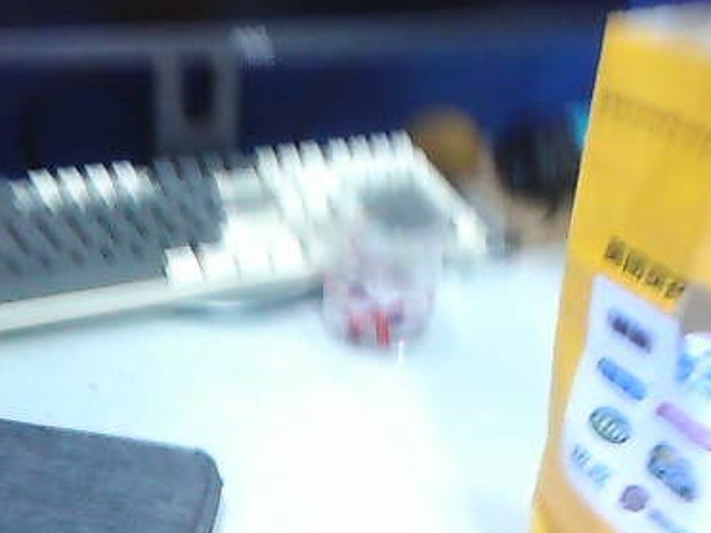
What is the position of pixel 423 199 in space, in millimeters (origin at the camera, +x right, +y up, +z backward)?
(46, 46, -597)

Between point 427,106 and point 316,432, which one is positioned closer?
point 316,432

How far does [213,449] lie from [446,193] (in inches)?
12.00

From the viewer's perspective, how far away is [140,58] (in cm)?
52.1

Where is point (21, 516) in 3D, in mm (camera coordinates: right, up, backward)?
(-151, -113, -385)

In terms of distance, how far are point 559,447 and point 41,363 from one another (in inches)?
12.87

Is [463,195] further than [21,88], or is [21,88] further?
[463,195]

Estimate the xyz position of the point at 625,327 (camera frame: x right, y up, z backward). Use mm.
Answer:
(85, -19, -275)

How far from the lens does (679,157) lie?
24.1 cm

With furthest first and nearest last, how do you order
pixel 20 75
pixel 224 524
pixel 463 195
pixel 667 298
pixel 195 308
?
pixel 463 195
pixel 20 75
pixel 195 308
pixel 224 524
pixel 667 298

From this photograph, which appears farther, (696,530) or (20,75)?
(20,75)

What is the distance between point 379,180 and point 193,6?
21.5 cm

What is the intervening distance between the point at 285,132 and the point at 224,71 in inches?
4.13

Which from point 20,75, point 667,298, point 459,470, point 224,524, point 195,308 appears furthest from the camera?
point 20,75

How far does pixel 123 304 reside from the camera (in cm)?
54.4

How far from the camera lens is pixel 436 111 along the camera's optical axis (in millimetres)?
754

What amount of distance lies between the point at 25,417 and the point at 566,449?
30.3cm

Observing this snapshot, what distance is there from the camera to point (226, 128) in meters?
0.67

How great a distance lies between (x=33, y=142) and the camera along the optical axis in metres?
0.66

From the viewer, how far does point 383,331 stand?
1.816 feet

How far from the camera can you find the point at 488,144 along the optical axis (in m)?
0.80

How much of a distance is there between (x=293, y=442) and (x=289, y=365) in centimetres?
7.1

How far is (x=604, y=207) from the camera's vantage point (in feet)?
0.88
